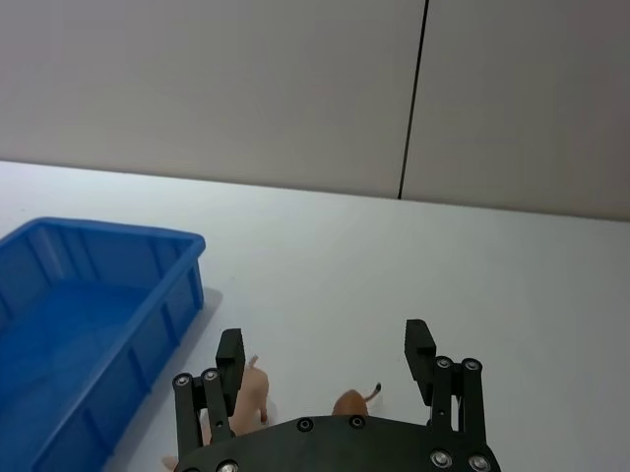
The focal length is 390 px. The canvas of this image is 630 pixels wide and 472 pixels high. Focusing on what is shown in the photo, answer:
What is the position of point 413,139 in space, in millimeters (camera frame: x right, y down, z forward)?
(132, -130, 515)

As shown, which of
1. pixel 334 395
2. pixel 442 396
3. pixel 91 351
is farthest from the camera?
pixel 91 351

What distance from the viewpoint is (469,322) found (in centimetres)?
37.0

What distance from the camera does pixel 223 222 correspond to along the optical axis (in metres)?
0.508

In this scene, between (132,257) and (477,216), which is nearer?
(132,257)

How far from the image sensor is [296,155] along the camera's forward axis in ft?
1.854

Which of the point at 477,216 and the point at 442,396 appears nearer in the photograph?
the point at 442,396

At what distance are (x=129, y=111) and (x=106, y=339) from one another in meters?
0.380

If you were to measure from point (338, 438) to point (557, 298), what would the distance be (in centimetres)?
37.8

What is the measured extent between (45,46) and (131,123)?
5.74 inches

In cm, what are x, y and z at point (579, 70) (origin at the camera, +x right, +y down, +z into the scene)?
(29.8, -18.7, 43.1)

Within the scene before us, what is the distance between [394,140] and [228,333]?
41.7cm

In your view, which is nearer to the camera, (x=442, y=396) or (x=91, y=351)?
(x=442, y=396)

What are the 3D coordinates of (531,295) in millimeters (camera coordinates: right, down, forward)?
(224, 61, 399)

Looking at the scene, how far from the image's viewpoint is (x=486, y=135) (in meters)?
0.492

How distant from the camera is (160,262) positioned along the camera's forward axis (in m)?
0.369

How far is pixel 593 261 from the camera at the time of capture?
44.4cm

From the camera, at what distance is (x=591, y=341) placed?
352mm

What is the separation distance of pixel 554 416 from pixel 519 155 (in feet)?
1.072

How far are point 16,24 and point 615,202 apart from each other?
0.843 metres

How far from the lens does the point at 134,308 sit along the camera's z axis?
37.2cm

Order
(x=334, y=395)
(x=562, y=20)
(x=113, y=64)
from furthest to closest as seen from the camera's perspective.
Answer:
1. (x=113, y=64)
2. (x=562, y=20)
3. (x=334, y=395)

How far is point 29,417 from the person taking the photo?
28.4 centimetres
